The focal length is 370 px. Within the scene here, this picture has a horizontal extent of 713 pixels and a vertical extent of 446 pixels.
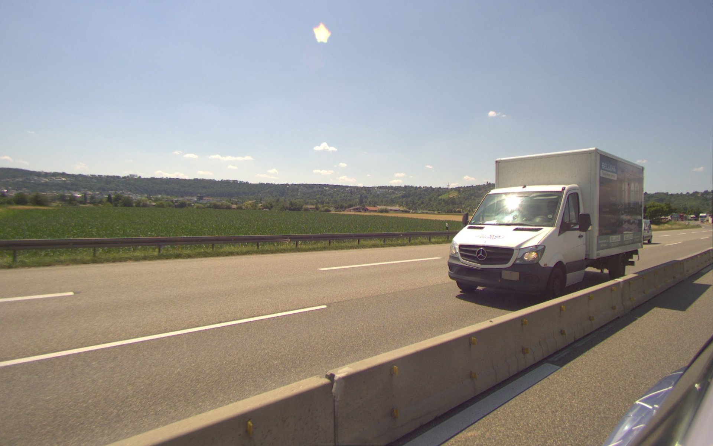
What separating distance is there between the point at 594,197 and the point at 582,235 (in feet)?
3.24

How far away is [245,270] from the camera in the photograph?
10.5 m

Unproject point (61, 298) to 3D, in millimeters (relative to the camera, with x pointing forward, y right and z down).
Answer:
(6676, -5256, 1384)

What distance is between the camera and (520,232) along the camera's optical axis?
6875mm

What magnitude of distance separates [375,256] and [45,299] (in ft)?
33.3

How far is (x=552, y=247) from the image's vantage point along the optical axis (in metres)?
6.55

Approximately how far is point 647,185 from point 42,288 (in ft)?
49.4

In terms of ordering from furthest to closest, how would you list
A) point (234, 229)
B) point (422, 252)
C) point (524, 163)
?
point (234, 229) > point (422, 252) > point (524, 163)

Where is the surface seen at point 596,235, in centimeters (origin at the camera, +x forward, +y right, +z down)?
(794, 528, 35)

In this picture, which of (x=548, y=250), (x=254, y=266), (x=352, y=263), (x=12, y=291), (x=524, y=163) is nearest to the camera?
(x=548, y=250)

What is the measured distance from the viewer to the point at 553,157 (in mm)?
8411

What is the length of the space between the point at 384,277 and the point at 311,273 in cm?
204

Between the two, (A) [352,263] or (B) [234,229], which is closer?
(A) [352,263]

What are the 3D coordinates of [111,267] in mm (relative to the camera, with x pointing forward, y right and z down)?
(10755, -7006, 1364)

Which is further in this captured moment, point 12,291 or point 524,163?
point 524,163

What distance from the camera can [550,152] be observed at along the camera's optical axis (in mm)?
8436

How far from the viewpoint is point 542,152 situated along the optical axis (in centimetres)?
860

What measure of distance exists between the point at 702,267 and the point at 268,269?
524 inches

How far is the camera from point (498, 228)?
7.24 metres

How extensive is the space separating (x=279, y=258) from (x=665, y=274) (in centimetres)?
1101

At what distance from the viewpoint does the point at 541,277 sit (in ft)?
21.0

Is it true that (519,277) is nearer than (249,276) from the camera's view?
Yes

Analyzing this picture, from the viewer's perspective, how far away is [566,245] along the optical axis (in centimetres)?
681
